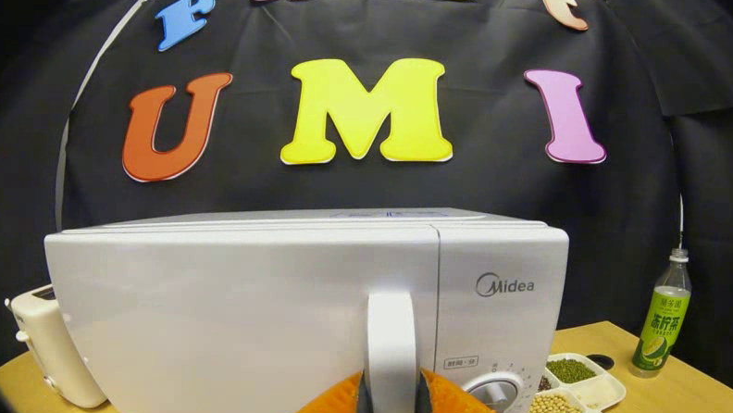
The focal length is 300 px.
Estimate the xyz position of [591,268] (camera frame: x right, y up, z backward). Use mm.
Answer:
(506, -141, -511)

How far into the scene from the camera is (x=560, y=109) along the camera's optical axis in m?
0.548

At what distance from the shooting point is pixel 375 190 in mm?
555

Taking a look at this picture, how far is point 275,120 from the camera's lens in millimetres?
580

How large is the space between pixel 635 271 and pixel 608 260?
11.2 cm

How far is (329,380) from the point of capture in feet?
0.388

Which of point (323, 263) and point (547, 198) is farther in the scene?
point (547, 198)

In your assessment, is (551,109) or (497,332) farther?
(551,109)

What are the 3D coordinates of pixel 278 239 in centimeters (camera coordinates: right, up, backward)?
(-3.8, -1.5, -12.3)

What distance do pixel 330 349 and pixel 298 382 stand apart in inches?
1.17

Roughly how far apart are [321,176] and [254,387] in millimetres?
477

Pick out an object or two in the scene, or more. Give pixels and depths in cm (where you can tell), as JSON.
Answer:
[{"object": "white toaster", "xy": [47, 346]}, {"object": "green drink bottle", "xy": [663, 319]}, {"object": "white microwave oven", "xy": [228, 323], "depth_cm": 12.1}]

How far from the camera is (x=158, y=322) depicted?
122mm

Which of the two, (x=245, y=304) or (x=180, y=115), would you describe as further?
(x=180, y=115)

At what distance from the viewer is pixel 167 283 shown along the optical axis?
0.123 m

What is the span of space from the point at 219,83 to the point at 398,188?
51.1 centimetres

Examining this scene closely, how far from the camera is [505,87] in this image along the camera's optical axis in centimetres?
56.6

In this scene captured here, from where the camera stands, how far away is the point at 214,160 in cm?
56.9
